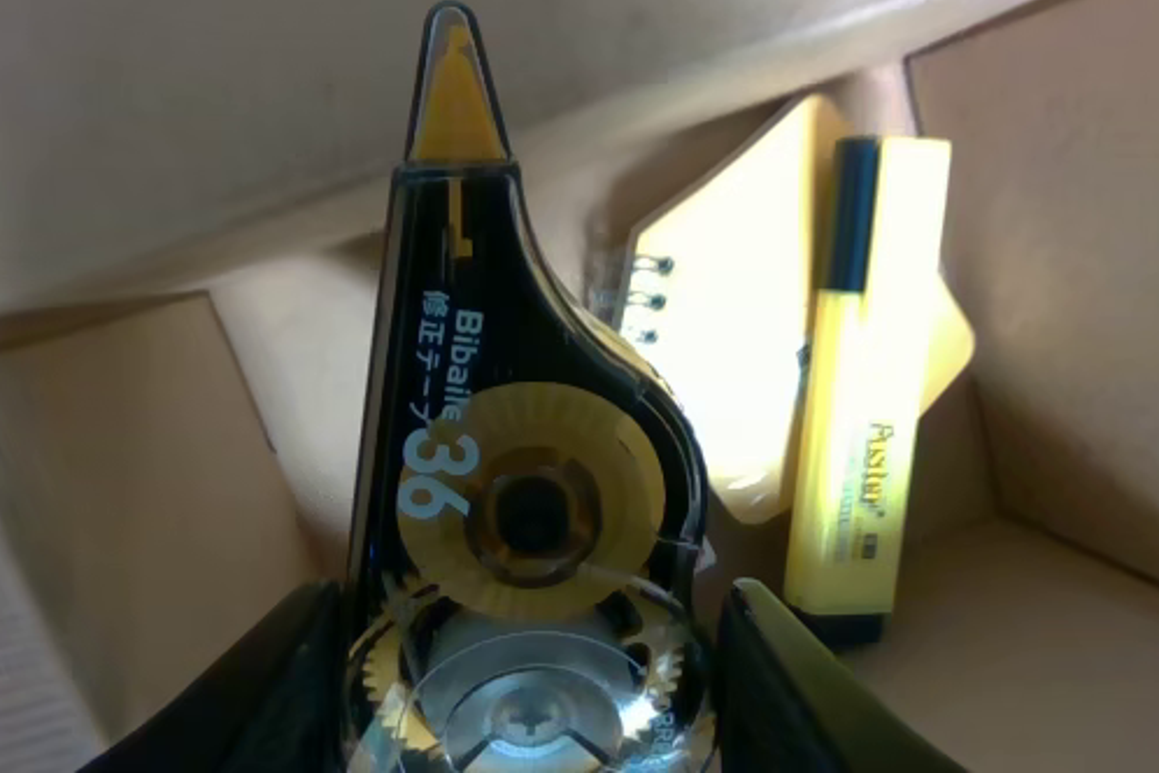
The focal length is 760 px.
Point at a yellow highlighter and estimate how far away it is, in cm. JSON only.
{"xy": [873, 303], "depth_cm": 16.3}
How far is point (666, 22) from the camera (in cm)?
8.7
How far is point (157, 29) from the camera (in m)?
0.083
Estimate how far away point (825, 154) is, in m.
0.171
